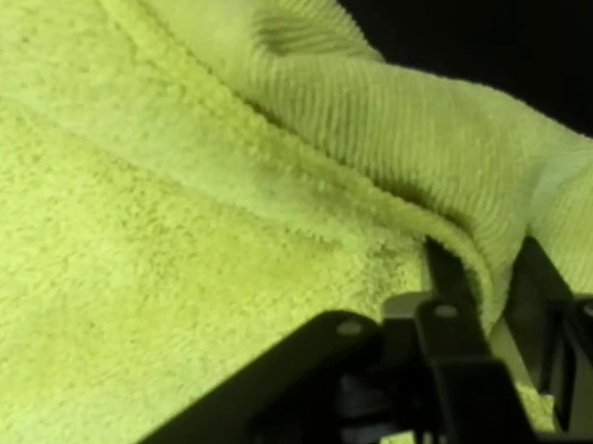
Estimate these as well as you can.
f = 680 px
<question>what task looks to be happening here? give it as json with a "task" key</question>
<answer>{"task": "gripping and handling a towel"}</answer>
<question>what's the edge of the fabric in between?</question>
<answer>the black gripper fingers</answer>
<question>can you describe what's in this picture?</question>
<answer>a close-up of a fuzzy yellow-green towel with a folded-over ribbed part, its edge held at a black gripper, against a dark background.</answer>
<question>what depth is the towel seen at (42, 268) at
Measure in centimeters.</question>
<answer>20</answer>
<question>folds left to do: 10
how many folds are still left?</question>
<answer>there are 10 folds left to do.</answer>
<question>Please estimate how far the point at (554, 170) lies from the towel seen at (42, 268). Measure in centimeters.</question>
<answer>14</answer>
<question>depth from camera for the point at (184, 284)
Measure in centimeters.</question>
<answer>19</answer>
